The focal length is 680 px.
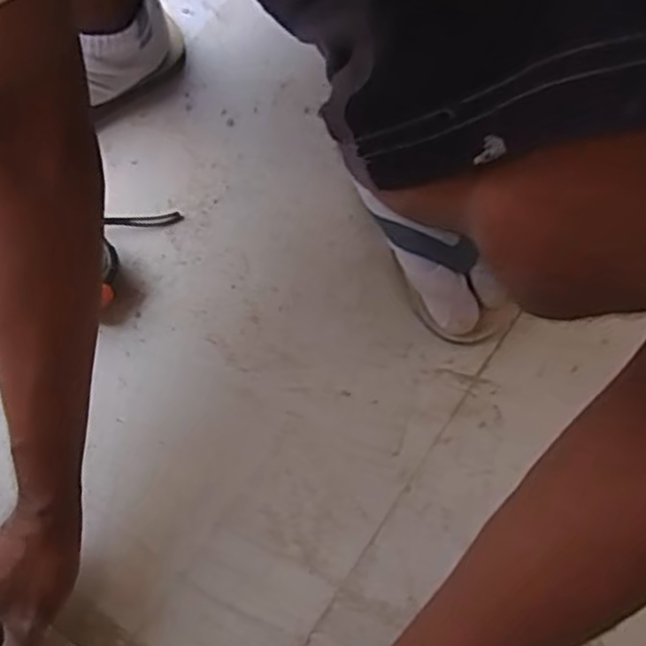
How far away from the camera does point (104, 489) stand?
1.595 ft

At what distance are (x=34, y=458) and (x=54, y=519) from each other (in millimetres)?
43

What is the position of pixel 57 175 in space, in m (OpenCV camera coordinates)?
(-0.143, -0.078, 0.358)

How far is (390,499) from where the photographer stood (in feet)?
1.735

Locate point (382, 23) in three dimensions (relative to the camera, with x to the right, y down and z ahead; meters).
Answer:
(0.018, -0.112, 0.294)

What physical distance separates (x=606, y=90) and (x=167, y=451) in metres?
0.401

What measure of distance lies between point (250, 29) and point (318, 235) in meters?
0.220

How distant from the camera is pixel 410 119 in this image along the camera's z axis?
25.2 centimetres

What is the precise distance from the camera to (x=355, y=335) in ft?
1.895

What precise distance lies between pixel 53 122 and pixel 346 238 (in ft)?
1.016

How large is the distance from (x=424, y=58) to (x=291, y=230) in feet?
1.167

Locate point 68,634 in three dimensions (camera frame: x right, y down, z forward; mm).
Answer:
(-181, 225, 438)

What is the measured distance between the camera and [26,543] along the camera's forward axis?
379mm

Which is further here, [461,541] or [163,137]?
[163,137]

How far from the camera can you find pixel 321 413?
54.6 centimetres

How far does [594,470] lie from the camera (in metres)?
0.326

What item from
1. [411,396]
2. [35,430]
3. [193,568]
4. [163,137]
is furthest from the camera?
[163,137]

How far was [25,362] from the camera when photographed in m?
0.372

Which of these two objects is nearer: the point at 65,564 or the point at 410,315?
the point at 65,564

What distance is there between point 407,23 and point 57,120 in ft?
0.598

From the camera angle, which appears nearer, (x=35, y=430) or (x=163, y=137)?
(x=35, y=430)

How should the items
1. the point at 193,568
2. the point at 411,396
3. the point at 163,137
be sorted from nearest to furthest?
the point at 193,568 < the point at 411,396 < the point at 163,137

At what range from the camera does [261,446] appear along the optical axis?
1.722ft
